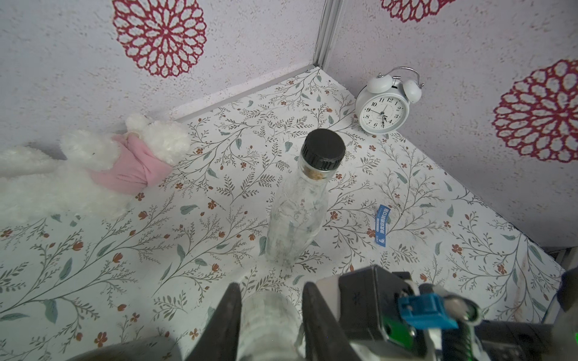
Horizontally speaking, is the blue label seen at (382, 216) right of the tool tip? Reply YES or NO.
YES

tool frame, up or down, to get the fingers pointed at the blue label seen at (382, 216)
down

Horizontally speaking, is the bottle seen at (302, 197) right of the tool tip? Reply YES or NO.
YES

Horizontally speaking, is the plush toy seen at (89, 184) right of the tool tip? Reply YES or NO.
NO

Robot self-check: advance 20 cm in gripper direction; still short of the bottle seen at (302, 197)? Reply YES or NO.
NO

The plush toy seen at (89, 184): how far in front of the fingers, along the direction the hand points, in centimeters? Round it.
20 cm

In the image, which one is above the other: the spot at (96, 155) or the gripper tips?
the spot at (96, 155)

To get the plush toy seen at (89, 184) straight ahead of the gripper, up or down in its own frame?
down

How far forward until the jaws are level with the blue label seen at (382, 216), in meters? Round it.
0.26 m

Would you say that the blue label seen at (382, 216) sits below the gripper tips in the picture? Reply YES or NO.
NO

